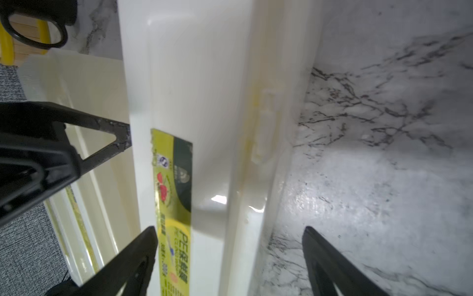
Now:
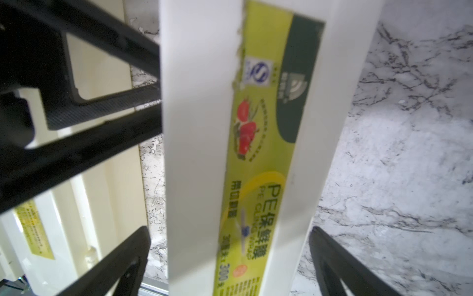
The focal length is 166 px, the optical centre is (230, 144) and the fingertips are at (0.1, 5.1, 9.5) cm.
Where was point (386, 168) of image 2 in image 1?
[378, 218]
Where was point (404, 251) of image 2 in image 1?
out of view
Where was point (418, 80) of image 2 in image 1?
[377, 109]
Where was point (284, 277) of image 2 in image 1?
out of view
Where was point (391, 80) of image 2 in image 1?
[342, 115]
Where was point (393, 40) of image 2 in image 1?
[328, 76]
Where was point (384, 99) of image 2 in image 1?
[342, 137]
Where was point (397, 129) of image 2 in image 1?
[374, 169]
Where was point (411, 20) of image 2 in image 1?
[340, 52]
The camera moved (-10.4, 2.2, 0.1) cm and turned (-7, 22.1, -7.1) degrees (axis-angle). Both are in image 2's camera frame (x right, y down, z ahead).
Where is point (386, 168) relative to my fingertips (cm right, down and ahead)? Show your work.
In image 1: (378, 218)
Lens distortion: small
With the camera's turn undone = (378, 218) rotated by (7, -22.1, 7.1) degrees = (280, 193)
Parallax in x = 280 - 386 = -106 px
Pixels from centre = 280 - 230 = 50 px
Depth = (focal length * move right - pixels from centre * move ahead) / parallax = (166 * (-10.4) - 50 * 0.1) / (-106) = (-1726.4 - 5) / (-106) = -1731.4 / (-106) = 16.3 cm
Right of the camera = (x - centre x) * depth / focal length = (386 - 230) * 16.3 / 166 = 15.3 cm
Down from the camera = (y - centre y) * depth / focal length = (168 - 144) * 16.3 / 166 = 2.4 cm
From the fingertips = (right, down, depth) - fingertips = (15.3, 2.4, 16.3) - (0.1, 5.1, 9.5) = (15.2, -2.7, 6.8) cm
If I closed now, would that point be between the fingertips? no
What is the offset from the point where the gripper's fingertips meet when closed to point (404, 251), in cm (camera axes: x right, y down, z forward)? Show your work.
In image 1: out of view, so can't triangulate
Depth ≈ 18.5 cm
Right of the camera ≈ 19.5 cm
Down from the camera ≈ 11.2 cm
From the fingertips = (right, down, depth) - fingertips = (19.5, 11.2, 18.5) - (0.1, 5.1, 9.5) = (19.4, 6.1, 9.0) cm
If I closed now, would that point be between the fingertips? no
